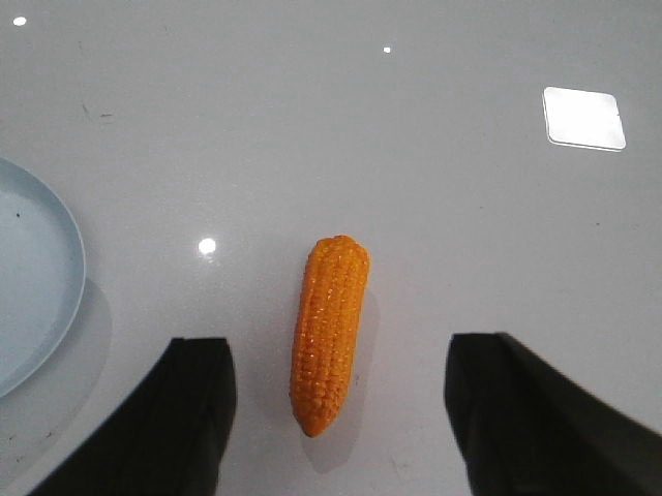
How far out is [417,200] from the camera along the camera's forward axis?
0.44 metres

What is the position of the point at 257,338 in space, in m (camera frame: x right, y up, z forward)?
(-0.051, -0.074, 0.368)

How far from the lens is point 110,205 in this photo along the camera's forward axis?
423 millimetres

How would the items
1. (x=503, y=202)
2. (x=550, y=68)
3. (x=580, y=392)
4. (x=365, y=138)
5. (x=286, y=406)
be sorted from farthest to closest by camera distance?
(x=550, y=68) > (x=365, y=138) > (x=503, y=202) > (x=286, y=406) > (x=580, y=392)

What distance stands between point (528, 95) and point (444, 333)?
11.15 inches

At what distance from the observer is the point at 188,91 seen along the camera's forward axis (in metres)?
0.50

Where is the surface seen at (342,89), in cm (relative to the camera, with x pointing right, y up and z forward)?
(1.5, 14.7, 51.1)

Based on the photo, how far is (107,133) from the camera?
1.523ft

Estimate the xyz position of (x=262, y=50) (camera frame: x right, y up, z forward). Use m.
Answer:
(-0.069, 0.195, 0.537)

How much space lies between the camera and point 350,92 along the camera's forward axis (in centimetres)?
51.0

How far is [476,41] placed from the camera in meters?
0.56

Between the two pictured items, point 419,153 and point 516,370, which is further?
point 419,153

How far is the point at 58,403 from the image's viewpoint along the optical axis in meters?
0.34

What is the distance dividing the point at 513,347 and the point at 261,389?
27.2 centimetres

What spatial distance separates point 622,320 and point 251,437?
286 millimetres

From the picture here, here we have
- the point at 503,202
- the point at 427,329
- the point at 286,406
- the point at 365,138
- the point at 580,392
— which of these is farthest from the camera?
the point at 365,138

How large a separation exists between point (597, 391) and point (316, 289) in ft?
0.69

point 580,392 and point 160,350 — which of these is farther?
point 160,350

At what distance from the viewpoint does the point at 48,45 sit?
52.4 cm

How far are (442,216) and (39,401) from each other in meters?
0.33

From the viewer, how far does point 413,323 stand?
37.9 centimetres

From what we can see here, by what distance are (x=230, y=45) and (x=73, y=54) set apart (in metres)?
0.16
